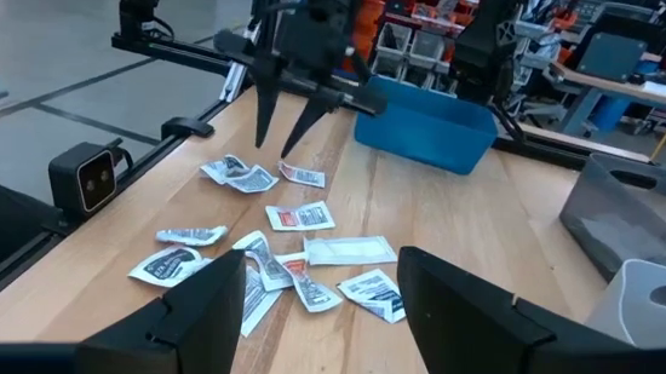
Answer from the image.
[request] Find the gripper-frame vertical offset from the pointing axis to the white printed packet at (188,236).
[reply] The up/down move of the end effector in its own frame that lines it up with the white printed packet at (188,236) is 9.2 cm down.
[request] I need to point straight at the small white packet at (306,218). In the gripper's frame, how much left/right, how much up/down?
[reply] To center the small white packet at (306,218) on the tool axis, the gripper moves 1.0 cm right and 10.2 cm down.
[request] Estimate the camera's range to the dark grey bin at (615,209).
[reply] Looking through the camera, the dark grey bin is about 38.8 cm away.
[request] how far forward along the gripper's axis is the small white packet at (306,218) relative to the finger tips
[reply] The approach-axis offset between the TCP and the small white packet at (306,218) is 25.6 cm.
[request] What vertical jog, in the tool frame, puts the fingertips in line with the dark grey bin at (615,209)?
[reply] For the arm to point straight at the dark grey bin at (615,209), its up/down shift in the tool frame is 9.6 cm down.
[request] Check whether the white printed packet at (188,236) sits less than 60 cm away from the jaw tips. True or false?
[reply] true
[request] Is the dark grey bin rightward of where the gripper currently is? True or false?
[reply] true
